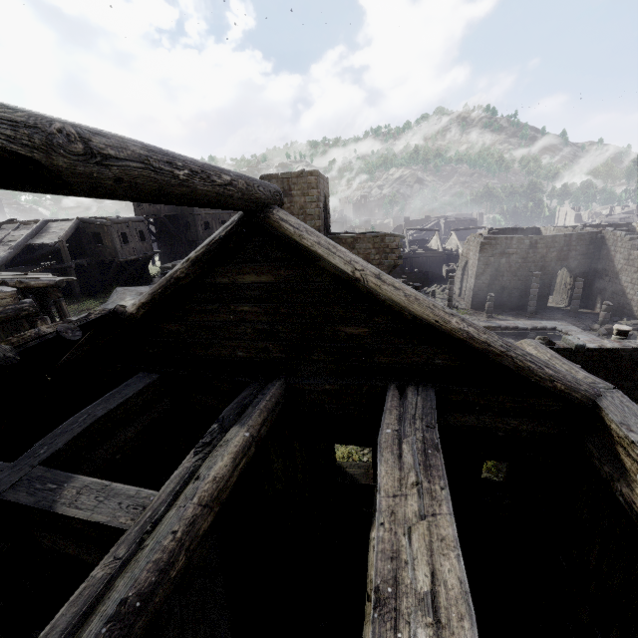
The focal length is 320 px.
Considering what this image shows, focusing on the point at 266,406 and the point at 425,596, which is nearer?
the point at 425,596

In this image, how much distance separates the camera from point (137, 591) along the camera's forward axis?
7.45 feet

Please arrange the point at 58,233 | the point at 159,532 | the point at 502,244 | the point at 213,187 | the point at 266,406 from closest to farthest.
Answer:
the point at 159,532 → the point at 213,187 → the point at 266,406 → the point at 58,233 → the point at 502,244

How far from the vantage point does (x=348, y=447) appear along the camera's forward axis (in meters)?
11.4

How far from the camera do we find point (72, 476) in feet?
10.8

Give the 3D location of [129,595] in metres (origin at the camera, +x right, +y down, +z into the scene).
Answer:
(-1.33, 1.94, 2.24)

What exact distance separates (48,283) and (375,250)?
19.5m

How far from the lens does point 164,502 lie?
2.90 m

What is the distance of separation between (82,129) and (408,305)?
354cm

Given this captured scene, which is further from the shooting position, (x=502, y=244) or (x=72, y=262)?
(x=502, y=244)

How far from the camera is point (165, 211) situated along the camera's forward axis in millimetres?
32625

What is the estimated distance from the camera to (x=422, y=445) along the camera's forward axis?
3285 mm

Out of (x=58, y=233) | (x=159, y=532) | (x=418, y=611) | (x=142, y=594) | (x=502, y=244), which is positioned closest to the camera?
(x=418, y=611)

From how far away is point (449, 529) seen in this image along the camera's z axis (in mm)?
2459

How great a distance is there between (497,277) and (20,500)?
3393cm

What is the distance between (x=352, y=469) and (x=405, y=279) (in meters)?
28.0

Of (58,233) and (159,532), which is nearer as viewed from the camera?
(159,532)

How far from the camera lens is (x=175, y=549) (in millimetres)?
2570

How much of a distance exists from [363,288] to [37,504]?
4.08 m

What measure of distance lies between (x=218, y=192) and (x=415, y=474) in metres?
3.34

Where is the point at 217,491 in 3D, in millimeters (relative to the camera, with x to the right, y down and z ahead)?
(-982, 1678, 3096)

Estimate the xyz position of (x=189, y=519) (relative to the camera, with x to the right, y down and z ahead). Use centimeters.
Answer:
(-113, 175, 278)

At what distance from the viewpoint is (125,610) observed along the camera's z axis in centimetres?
217
